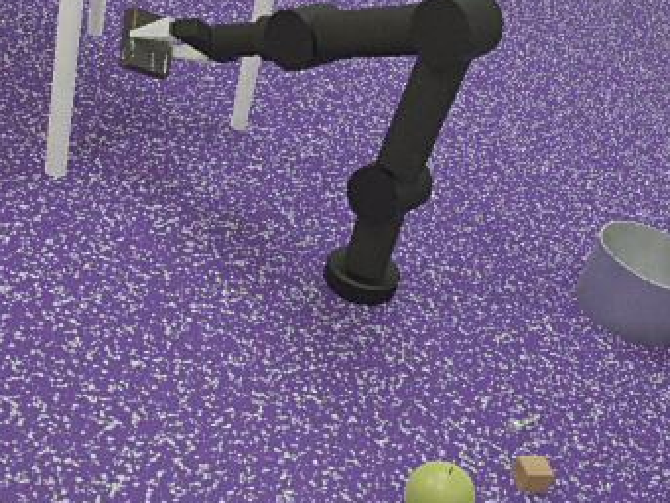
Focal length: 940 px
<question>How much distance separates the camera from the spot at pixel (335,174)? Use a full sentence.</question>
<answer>The spot at pixel (335,174) is at a depth of 1.68m.</answer>
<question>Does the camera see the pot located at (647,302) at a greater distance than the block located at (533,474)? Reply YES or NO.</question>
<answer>YES</answer>
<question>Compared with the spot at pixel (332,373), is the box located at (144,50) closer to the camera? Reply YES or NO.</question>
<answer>NO</answer>
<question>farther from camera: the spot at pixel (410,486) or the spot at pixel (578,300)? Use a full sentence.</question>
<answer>As for the spot at pixel (410,486) and the spot at pixel (578,300), the farther away is the spot at pixel (578,300).</answer>
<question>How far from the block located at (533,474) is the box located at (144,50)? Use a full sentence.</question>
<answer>Going straight from the box located at (144,50) to the block located at (533,474) covers 0.86m.</answer>
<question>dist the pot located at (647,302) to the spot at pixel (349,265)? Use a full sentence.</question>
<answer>The distance from the pot located at (647,302) to the spot at pixel (349,265) is 0.47m.</answer>
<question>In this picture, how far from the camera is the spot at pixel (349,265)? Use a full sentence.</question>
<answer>The depth of the spot at pixel (349,265) is 1.37m.</answer>
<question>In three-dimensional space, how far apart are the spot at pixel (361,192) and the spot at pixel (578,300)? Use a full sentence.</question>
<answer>The straight-line distance between the spot at pixel (361,192) and the spot at pixel (578,300) is 0.46m.</answer>
